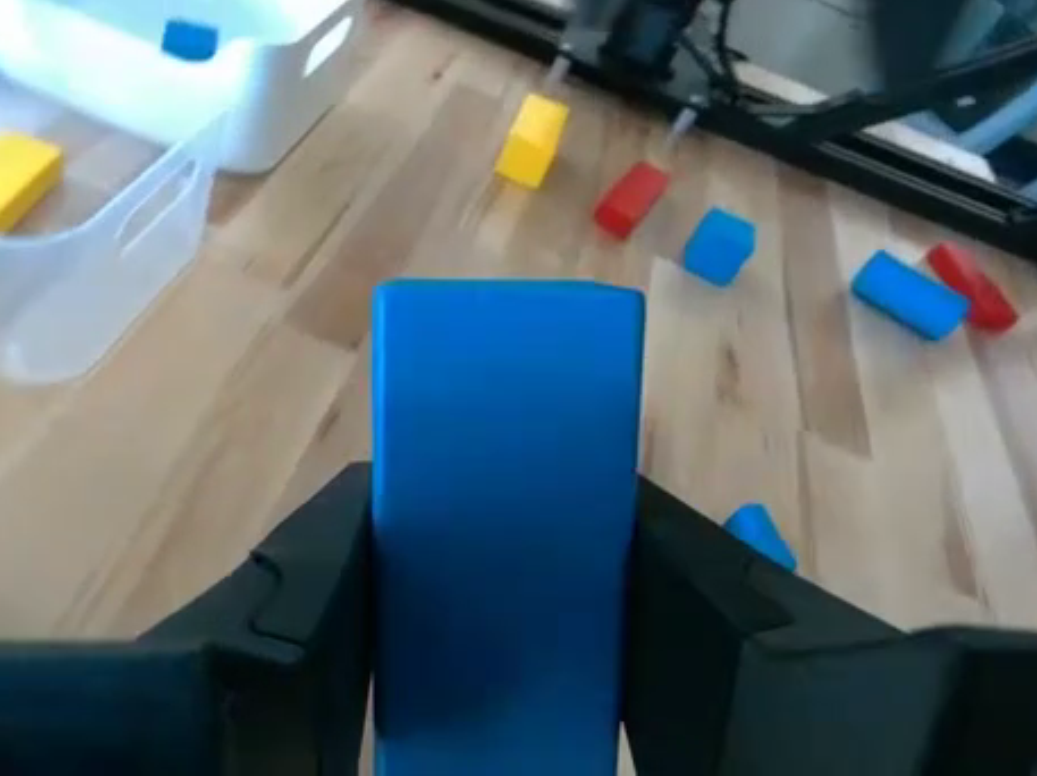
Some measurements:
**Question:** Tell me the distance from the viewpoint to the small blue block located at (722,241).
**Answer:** 436 mm

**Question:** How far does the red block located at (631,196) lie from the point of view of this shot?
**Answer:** 463 mm

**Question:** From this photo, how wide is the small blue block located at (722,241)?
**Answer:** 35 mm

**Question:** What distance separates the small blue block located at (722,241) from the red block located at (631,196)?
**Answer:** 63 mm

